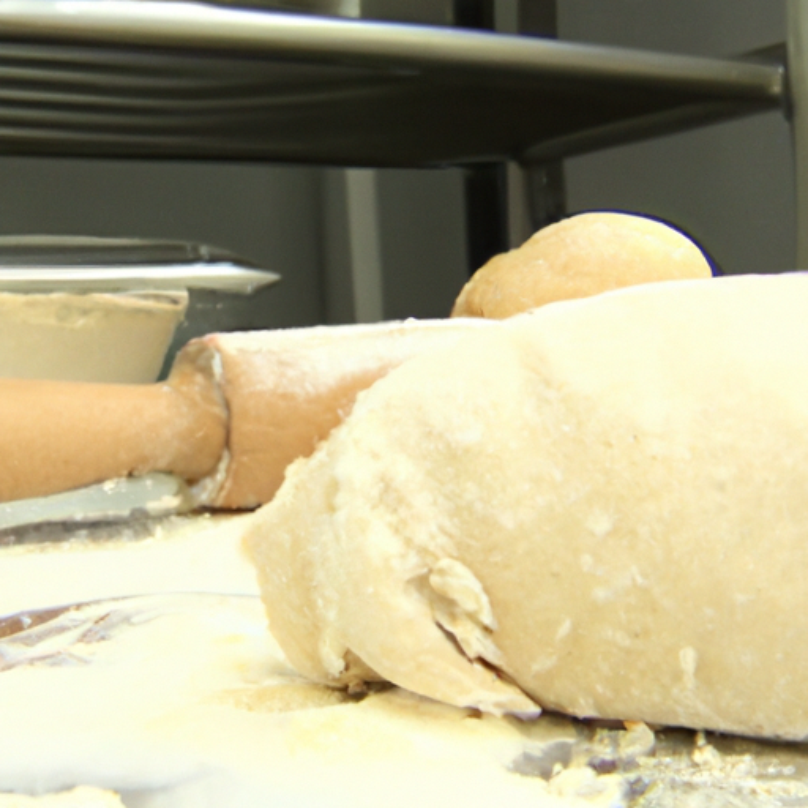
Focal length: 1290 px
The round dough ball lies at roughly 0.57m from the camera.
